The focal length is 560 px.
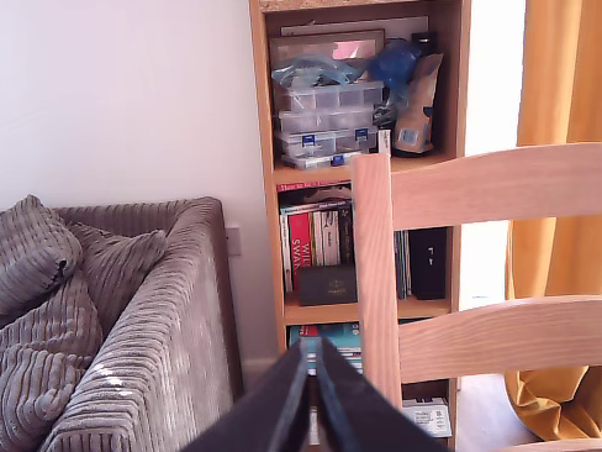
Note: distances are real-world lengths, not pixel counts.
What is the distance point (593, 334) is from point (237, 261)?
109.3cm

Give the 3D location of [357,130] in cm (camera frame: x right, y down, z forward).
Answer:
(12.5, -21.4, 125.1)

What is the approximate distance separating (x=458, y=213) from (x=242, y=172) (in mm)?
1022

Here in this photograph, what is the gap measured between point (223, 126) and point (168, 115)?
13.9 centimetres

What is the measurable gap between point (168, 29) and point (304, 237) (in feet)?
1.92

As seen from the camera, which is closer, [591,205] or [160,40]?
[591,205]

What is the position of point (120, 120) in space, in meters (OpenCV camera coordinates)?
(-0.447, -0.262, 1.375)

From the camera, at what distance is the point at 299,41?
1227mm

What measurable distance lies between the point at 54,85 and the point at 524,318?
4.050 feet

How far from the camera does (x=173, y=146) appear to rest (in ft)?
4.59

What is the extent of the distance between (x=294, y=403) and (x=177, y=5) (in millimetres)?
1341

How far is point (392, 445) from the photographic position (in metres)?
0.08

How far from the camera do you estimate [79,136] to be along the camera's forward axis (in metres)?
1.38

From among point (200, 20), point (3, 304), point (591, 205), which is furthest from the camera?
point (200, 20)

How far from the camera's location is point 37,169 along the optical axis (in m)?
1.40

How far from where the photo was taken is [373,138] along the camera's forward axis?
4.134 ft

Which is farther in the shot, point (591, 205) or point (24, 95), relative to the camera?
point (24, 95)

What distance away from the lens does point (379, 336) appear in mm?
443

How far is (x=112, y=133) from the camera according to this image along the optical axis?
4.539 feet

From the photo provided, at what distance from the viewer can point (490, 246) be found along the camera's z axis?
149.7 centimetres

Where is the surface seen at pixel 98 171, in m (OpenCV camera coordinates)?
(-0.516, -0.140, 1.410)

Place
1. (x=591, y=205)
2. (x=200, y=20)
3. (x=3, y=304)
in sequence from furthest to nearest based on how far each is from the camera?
(x=200, y=20) > (x=3, y=304) > (x=591, y=205)

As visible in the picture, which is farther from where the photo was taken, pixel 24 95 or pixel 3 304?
pixel 24 95
